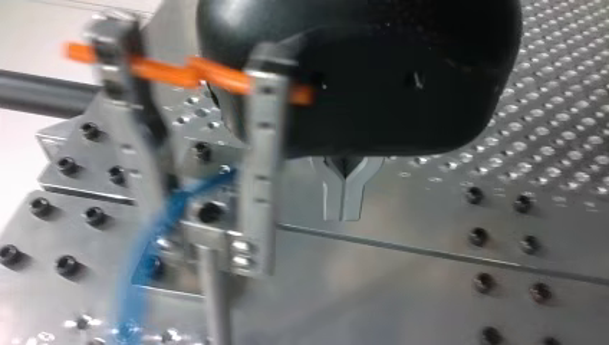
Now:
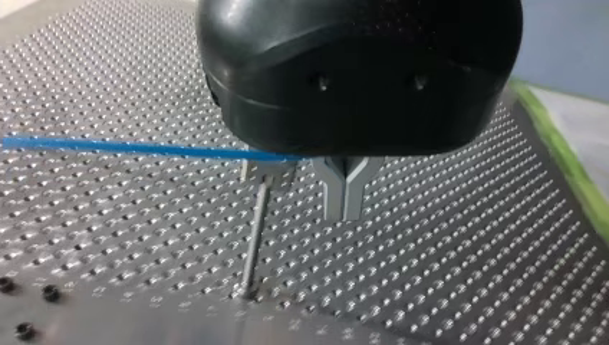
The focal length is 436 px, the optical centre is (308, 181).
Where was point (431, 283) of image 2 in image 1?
out of view
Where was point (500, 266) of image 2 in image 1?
out of view
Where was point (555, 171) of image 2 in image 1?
out of view
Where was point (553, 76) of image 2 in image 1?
out of view
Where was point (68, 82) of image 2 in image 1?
out of view
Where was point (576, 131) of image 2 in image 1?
out of view
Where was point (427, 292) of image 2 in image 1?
out of view
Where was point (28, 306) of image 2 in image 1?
[506, 219]
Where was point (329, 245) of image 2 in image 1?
out of view
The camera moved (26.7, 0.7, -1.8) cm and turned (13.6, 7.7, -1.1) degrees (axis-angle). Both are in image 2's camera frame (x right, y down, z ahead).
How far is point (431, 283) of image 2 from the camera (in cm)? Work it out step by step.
In image 1: out of view, so can't triangulate
Depth ~ 37.8 cm
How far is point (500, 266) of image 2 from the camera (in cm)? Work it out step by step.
In image 1: out of view, so can't triangulate
Depth ~ 41.5 cm
